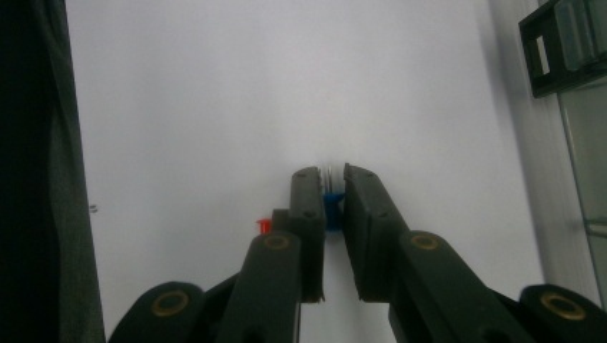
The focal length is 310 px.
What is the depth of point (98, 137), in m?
0.12
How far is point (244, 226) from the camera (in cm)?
11.3
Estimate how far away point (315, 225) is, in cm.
7.0
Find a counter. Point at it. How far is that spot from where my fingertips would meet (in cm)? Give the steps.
Where the fingertips would meet: at (327, 189), depth ~ 11.2 cm
Counter: at (215, 107), depth ~ 11.5 cm
Forward = object depth - fingertip depth = 11.5 - 11.2 = 0.3 cm
Right of the fingertips ~ -4.1 cm
Down from the fingertips ~ -3.0 cm
Total distance = sqrt(forward**2 + right**2 + down**2) = sqrt(0.3**2 + (-4.1)**2 + (-3.0)**2) = 5.1 cm
